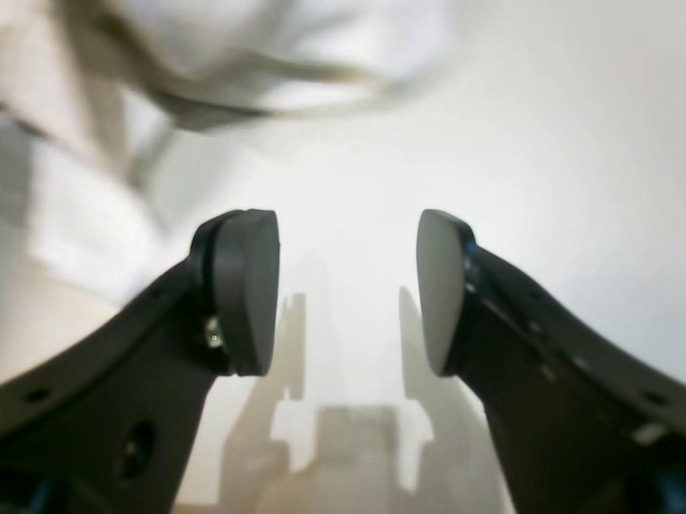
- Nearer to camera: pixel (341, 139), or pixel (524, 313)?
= pixel (524, 313)
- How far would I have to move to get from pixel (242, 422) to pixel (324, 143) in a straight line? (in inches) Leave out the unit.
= 5.7
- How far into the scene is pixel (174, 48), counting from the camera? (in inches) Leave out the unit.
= 8.2
